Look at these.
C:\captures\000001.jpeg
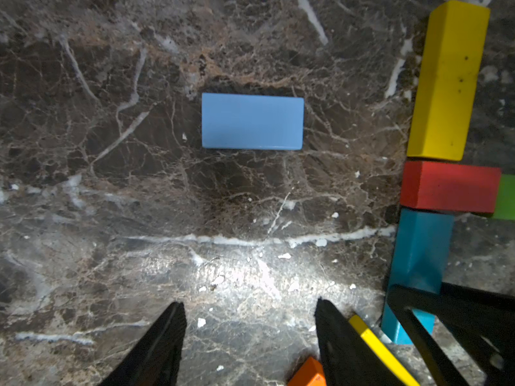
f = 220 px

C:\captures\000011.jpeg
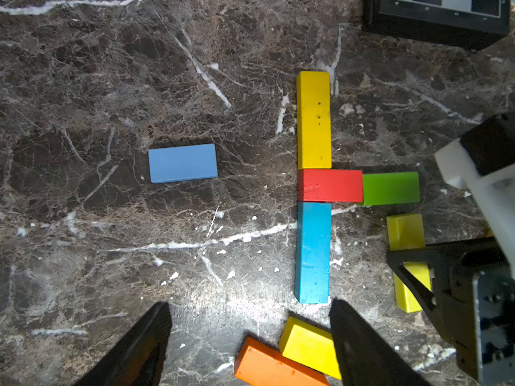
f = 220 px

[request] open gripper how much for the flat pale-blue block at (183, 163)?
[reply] 1.1 inches.
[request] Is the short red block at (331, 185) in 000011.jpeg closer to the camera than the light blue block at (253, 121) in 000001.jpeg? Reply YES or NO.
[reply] NO.
